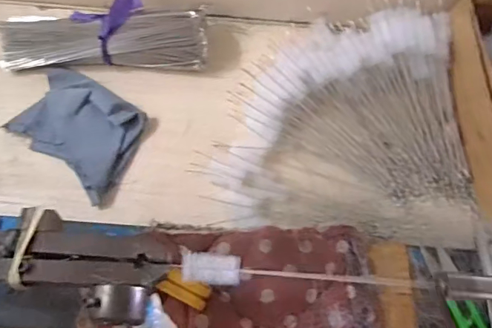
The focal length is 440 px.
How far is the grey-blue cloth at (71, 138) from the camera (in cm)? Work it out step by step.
Edge pixels: (7, 121), (106, 205)
True size ≈ 15.3 cm
Size in the image = √((106 − 7)² + (205 − 121)²) = 130 px
Distance = focal length × true size / size in the image = 440 × 15.3 / 130 = 51.8 cm
